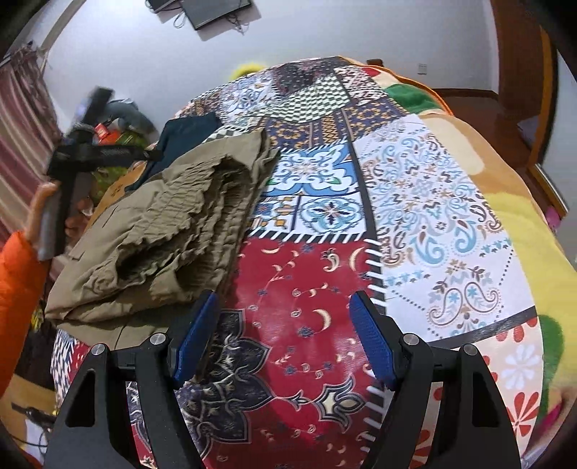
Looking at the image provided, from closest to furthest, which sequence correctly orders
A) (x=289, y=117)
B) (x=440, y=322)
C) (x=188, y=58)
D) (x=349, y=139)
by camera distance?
(x=440, y=322), (x=349, y=139), (x=289, y=117), (x=188, y=58)

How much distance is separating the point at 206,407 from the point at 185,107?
93.3 cm

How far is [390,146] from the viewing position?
0.221m

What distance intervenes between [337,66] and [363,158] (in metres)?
0.446

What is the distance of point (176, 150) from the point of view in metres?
0.506

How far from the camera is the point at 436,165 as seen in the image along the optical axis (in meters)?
0.167

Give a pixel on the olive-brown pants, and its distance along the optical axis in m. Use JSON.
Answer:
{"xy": [169, 238], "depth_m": 0.141}

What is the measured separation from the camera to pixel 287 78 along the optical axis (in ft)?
1.803

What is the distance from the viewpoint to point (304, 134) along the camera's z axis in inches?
14.76

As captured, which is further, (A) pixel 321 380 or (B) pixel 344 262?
(B) pixel 344 262

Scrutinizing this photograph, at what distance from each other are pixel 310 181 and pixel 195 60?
154.2 cm

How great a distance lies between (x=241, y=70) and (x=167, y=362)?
165.2 centimetres

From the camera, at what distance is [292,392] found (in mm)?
109

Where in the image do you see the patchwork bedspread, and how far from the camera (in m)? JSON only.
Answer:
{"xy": [425, 202], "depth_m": 0.157}

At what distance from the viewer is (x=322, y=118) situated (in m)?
0.395

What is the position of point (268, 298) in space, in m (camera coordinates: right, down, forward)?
(-0.010, 0.042, 0.155)

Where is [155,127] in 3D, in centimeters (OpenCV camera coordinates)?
(-104.6, -92.0, 145.7)

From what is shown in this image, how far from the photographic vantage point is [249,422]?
9.2 centimetres

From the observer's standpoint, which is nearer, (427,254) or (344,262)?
(427,254)
